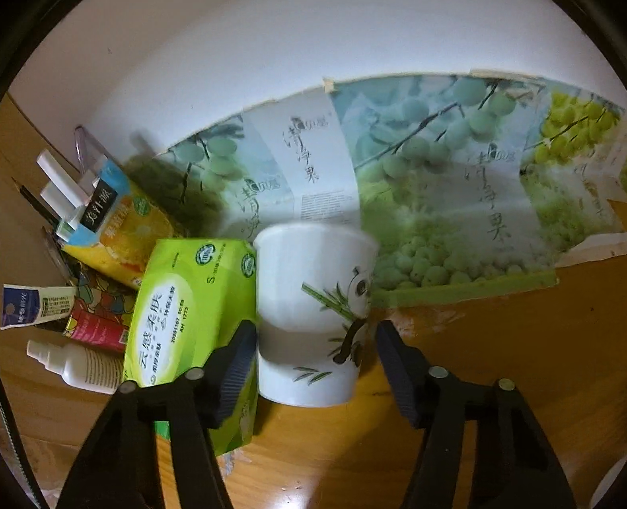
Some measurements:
green tissue pack position in the image ... (185, 314)
shallower of pixel (373, 184) and pixel (433, 285) ... pixel (433, 285)
camera depth of the wooden table @ (493, 334) (meters) ... 0.117
pixel of the white panda paper cup ... (313, 314)
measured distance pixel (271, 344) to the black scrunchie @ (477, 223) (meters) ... not in the image
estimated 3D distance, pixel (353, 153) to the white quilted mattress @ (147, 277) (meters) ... white quilted mattress not found
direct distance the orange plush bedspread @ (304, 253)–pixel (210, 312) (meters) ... not visible
camera depth of pixel (432, 133) (meters) ... 0.146
